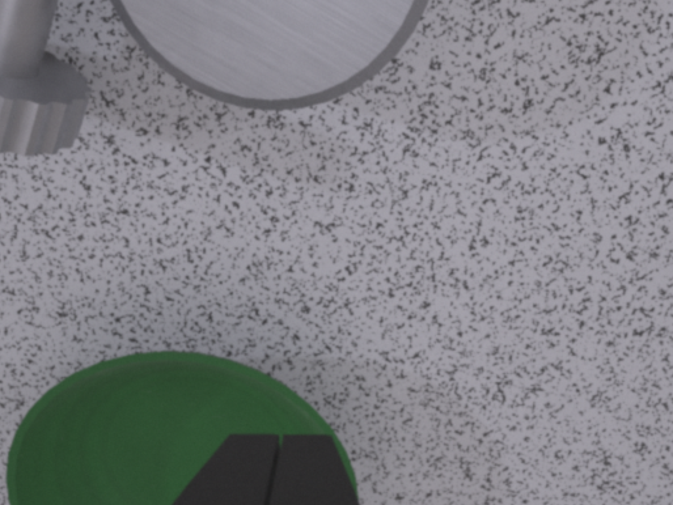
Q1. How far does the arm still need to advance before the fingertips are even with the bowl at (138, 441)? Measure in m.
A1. 0.149 m.

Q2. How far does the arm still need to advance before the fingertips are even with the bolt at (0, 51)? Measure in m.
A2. 0.119 m.

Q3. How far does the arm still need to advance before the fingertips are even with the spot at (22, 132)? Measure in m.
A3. 0.111 m.

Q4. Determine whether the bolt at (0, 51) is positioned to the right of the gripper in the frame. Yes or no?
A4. No.

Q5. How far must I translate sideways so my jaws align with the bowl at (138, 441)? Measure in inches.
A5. Left: 2.8 in.

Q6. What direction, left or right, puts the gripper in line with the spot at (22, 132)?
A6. Left.

